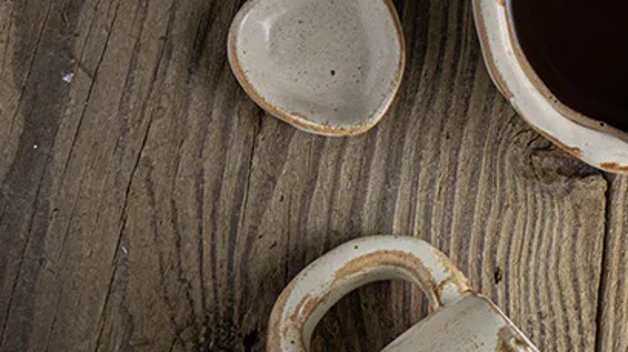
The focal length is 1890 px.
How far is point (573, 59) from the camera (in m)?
0.458
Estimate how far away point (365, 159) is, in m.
0.495
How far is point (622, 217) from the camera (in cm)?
49.9
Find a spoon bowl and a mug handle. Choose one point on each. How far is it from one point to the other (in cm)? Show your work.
Spoon bowl: at (320, 49), depth ≈ 48.6 cm
Mug handle: at (336, 288), depth ≈ 47.8 cm
Offset across the image ≈ 6.1 cm
Depth offset = 48.6 − 47.8 = 0.8 cm
Straight-line distance = √(offset across the image² + depth offset²) = √(6.1² + 0.8²) = 6.2 cm
